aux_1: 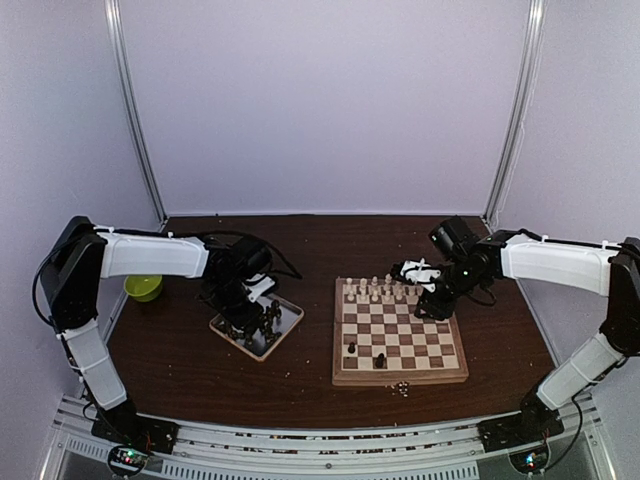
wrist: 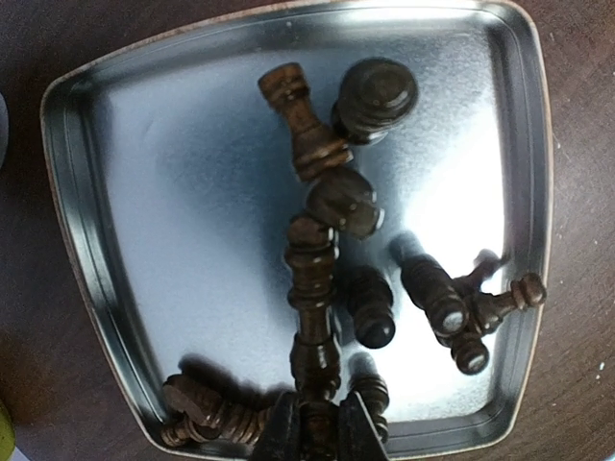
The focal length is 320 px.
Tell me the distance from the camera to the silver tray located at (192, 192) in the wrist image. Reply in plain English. The depth is 10.2 cm.
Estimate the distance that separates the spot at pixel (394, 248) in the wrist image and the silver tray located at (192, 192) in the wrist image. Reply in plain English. About 6.9 cm, straight-line.
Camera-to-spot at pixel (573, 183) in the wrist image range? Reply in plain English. Its depth is about 9.2 cm.
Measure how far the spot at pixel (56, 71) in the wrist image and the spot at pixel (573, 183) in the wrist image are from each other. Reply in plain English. Roughly 21.0 cm.
